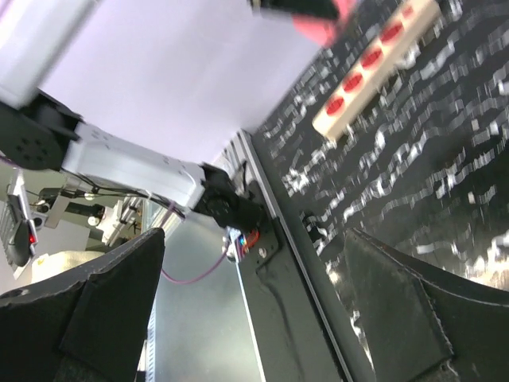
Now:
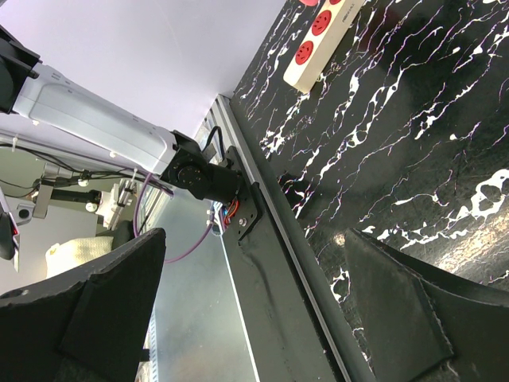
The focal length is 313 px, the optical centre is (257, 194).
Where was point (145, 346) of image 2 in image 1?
[142, 367]
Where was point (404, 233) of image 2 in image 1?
hidden
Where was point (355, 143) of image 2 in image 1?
[380, 194]
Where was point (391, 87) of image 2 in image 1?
[415, 148]
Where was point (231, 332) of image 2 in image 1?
[243, 359]
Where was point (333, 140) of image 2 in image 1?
[359, 188]
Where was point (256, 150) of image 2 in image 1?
[277, 186]
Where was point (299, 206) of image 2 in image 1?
[322, 244]
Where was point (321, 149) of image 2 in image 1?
[347, 195]
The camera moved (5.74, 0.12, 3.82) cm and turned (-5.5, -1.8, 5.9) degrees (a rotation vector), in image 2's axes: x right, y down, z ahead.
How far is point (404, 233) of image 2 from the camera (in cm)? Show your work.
In image 1: hidden, so can't triangulate
Estimated depth ≈ 29.7 cm
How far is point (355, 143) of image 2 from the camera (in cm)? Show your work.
In image 1: (380, 194)
Lens distortion: small
Corrected for the turn = (380, 194) rotated by (5.5, 1.8, -5.9) degrees = (390, 150)
Disparity in x = 390 - 355 = 35 px
Pixels from centre = 390 - 257 = 133 px
Depth = (focal length · move right - pixels from centre · move ahead) / disparity = (313 · 5.74 - 133 · 3.82) / 35 = (1796.62 - 508.06) / 35 = 1288.56 / 35 = 36.8 cm
